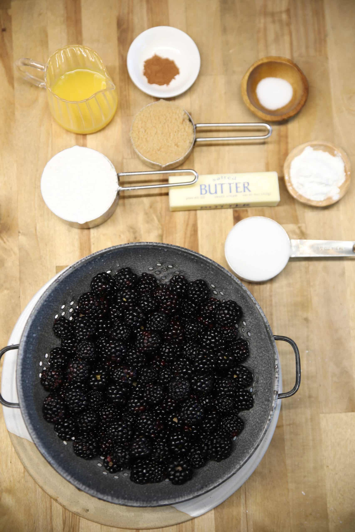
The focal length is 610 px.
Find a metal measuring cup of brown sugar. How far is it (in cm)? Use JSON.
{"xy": [205, 139], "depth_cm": 65.2}
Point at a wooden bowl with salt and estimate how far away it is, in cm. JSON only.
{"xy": [274, 72], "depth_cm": 67.0}
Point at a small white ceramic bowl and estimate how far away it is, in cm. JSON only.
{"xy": [168, 50], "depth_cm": 67.9}
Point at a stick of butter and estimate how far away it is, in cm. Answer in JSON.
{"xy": [225, 191], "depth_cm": 65.1}
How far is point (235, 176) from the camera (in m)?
0.653
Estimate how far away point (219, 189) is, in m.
0.651
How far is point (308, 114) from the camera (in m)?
0.679
